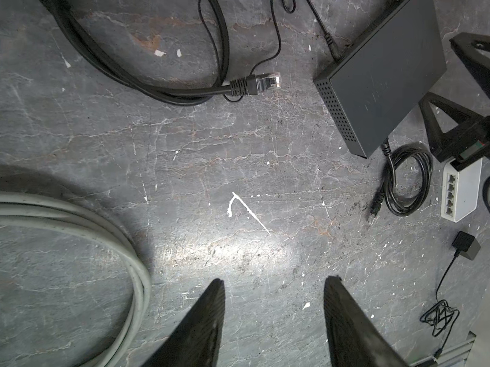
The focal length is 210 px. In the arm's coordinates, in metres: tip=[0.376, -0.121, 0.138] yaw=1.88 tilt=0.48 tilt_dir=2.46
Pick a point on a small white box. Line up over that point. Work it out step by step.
Small white box: at (460, 182)
Spot straight below the gripper: (221, 202)
Offset right in the image ≈ 0.389 m
Offset up in the image ≈ -0.014 m (as if seen from straight overhead; perspective puts the point's pixel above the landing spot)
Image right, in the arm's axes = (cos(yaw), sin(yaw)) = (cos(1.88), sin(1.88)) = (-0.304, 0.953)
Image up, in the arm's axes = (-sin(yaw), cos(yaw)) = (-0.953, -0.304)
Move = offset right * image right + offset up * image up = 0.389 * (-0.304, 0.953) + (-0.014) * (-0.953, -0.304) = (-0.105, 0.375) m
Goal = tip + move = (0.376, -0.121) + (-0.105, 0.375) = (0.271, 0.254) m
Length of the move = sqrt((-0.105)^2 + 0.375^2) = 0.389 m
Already lined up (within 0.02 m)? 0.389 >= 0.02, so no
